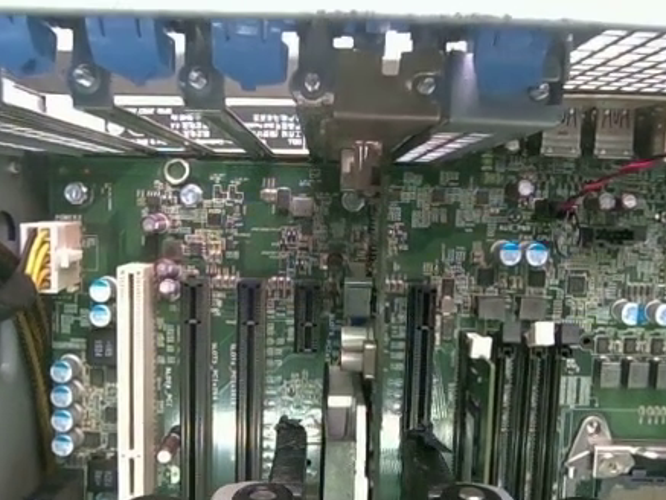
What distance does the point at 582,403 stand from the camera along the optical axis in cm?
22.3

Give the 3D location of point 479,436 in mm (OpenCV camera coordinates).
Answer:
(54, 68, 219)

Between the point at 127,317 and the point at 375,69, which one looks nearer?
the point at 375,69

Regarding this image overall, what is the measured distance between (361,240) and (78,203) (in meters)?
0.102

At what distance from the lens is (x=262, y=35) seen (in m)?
0.095

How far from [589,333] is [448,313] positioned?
5.3 cm

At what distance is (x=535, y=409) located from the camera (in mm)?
222

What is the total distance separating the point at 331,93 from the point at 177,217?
0.406ft

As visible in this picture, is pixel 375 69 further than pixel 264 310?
No

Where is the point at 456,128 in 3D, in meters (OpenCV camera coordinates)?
(0.023, -0.023, 0.114)

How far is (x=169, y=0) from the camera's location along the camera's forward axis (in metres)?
0.065

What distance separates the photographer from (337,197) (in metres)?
0.217

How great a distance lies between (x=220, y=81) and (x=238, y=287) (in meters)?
0.120

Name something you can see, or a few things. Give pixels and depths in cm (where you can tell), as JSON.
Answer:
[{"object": "green motherboard", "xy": [602, 267], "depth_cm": 22.0}, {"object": "gpu", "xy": [342, 496]}]

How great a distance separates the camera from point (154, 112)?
4.69 inches

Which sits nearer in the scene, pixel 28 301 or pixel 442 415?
pixel 28 301

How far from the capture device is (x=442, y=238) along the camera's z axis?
218 mm

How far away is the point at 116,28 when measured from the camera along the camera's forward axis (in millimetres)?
92
